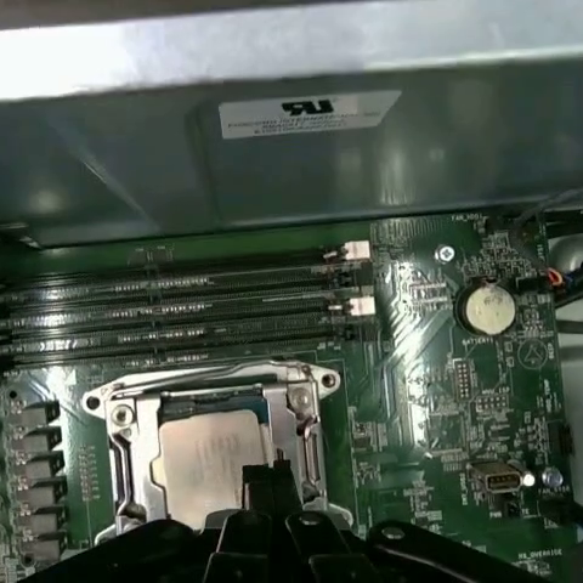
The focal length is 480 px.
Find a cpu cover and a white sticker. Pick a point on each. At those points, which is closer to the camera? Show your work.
Cpu cover: at (128, 456), depth ~ 18.6 cm
White sticker: at (310, 115), depth ~ 8.4 cm
Comparison: 8.4 < 18.6
Closer to the camera: white sticker
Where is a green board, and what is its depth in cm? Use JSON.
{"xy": [462, 389], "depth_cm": 19.4}
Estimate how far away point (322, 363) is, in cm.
19.3
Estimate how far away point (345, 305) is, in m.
0.18
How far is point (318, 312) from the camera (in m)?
0.19
